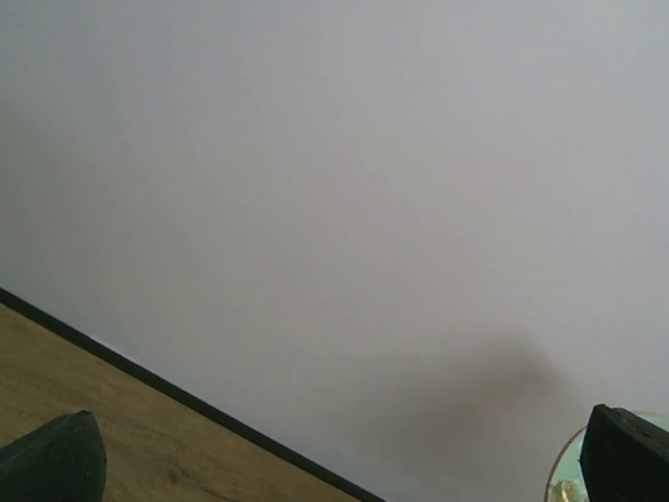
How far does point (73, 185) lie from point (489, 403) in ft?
1.958

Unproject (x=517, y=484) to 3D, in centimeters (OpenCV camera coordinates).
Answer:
(30.7, 39.1, 86.4)

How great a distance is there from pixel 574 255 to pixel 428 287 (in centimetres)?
17.4

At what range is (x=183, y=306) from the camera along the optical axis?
1.935 ft

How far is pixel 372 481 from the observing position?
0.816m

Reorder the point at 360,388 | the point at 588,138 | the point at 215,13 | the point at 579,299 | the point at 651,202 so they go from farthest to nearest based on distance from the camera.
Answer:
the point at 360,388 > the point at 579,299 > the point at 651,202 > the point at 588,138 > the point at 215,13

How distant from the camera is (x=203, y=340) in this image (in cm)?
62.1

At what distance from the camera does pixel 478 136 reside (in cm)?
50.6

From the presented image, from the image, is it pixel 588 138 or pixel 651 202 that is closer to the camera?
pixel 588 138

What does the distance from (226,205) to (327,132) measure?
0.126m

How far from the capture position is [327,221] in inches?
21.44

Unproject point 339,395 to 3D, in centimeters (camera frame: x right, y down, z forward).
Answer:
(0.6, 19.3, 69.7)

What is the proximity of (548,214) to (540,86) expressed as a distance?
0.147 m

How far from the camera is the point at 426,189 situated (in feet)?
1.751

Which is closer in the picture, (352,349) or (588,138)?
(588,138)

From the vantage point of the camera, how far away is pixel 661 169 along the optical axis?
1.793 feet

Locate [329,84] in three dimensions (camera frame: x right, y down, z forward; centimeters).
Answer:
(-0.4, -14.9, 46.5)

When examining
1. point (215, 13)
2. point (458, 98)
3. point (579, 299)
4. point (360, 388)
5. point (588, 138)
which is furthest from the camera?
point (360, 388)

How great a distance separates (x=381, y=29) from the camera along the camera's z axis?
442 millimetres

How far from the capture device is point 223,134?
482 mm

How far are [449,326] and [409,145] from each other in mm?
250

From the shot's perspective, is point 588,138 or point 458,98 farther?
point 588,138

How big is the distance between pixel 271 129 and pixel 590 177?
0.336 metres
